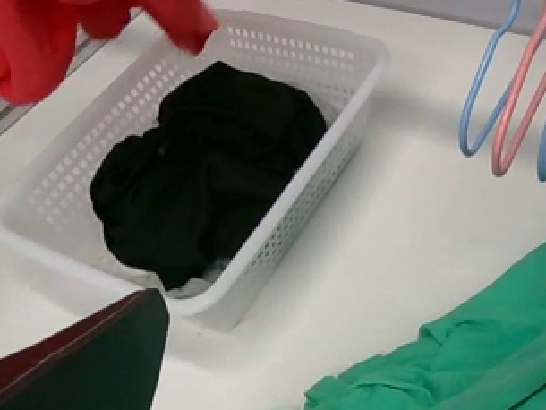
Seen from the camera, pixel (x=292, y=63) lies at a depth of 771 millimeters.
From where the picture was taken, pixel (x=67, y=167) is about 724 millimeters away.
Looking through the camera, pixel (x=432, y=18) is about 877 millimeters away.
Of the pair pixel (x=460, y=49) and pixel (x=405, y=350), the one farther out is pixel (x=460, y=49).
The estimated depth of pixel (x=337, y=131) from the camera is 625 millimeters.
